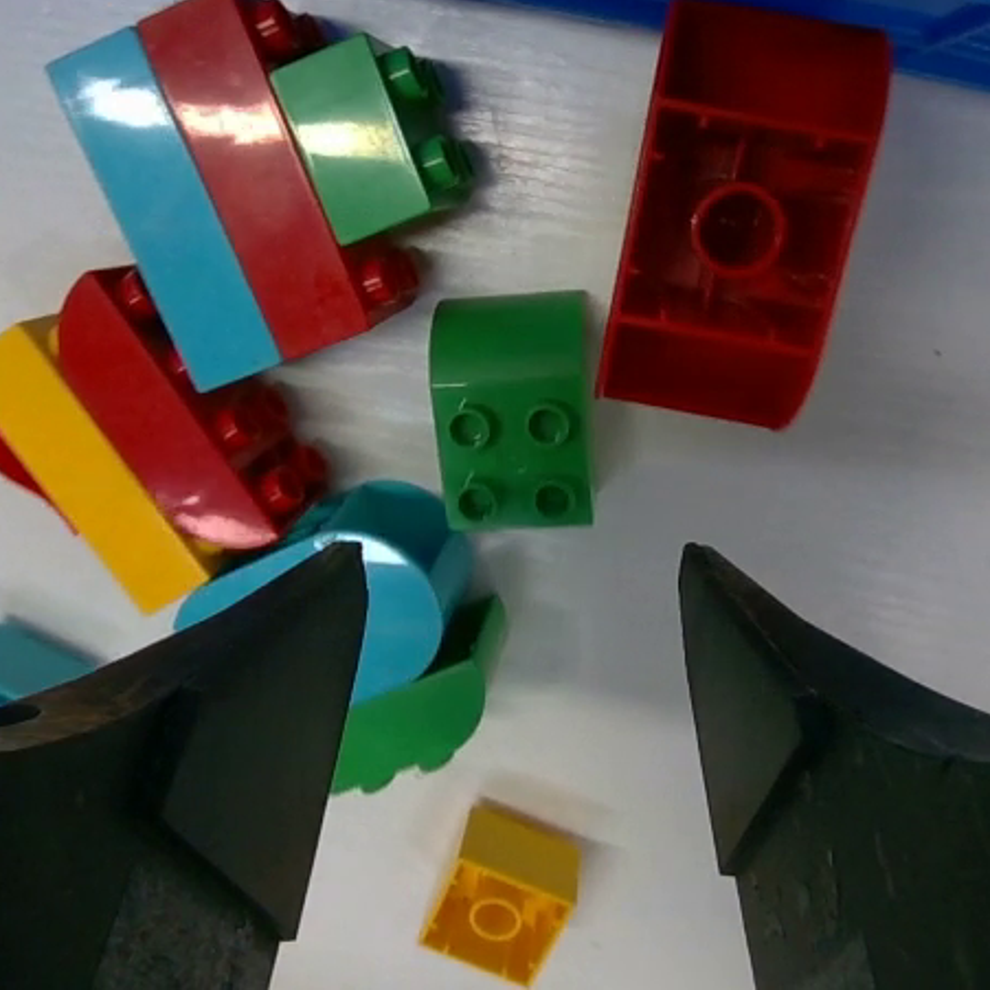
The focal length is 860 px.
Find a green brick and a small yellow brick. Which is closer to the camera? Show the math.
Green brick: pixel (514, 409), depth: about 17.5 cm
Small yellow brick: pixel (501, 887), depth: about 21.3 cm
Comparison: 17.5 < 21.3
Answer: green brick
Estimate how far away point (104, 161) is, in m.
0.156
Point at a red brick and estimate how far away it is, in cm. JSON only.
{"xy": [747, 211], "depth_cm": 12.5}
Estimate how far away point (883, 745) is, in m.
0.065
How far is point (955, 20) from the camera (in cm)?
12.3
